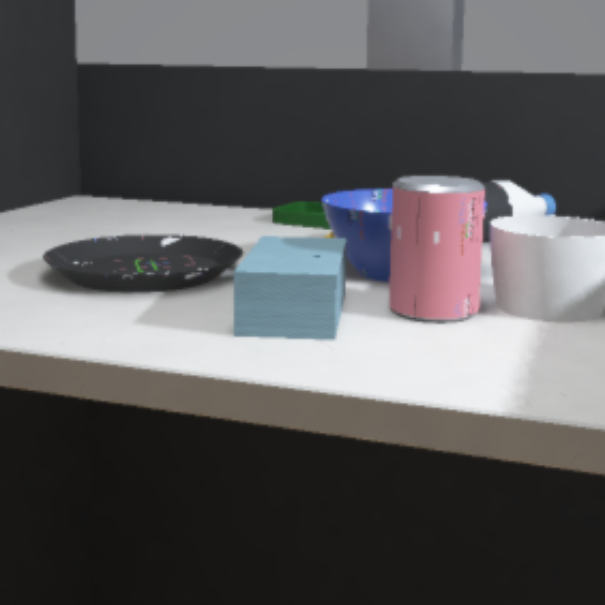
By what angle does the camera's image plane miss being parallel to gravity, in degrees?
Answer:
15
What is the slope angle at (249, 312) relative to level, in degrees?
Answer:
90
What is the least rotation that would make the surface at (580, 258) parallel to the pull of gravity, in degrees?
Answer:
4
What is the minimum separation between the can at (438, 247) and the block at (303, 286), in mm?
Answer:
39
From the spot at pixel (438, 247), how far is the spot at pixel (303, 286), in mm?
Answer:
115
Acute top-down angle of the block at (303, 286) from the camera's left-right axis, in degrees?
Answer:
84
